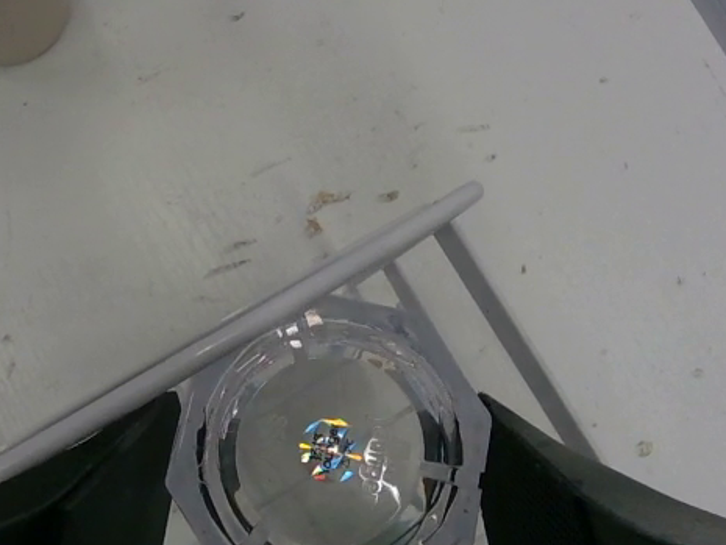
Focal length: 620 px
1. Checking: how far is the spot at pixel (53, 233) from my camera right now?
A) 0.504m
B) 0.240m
B
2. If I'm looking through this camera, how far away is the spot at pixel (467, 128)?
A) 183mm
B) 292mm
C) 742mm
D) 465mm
B
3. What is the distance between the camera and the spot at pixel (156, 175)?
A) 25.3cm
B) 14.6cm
A
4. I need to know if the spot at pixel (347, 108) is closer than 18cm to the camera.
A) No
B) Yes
A
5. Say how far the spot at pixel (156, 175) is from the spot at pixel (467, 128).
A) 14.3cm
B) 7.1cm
A
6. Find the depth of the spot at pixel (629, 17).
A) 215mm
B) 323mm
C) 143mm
B
